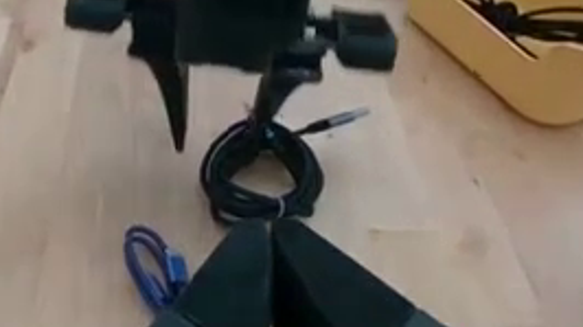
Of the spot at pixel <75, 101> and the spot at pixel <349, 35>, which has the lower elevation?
The spot at pixel <75, 101>
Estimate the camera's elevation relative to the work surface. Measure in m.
Roughly 0.308 meters
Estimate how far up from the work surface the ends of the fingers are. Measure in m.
Roughly 0.224 meters
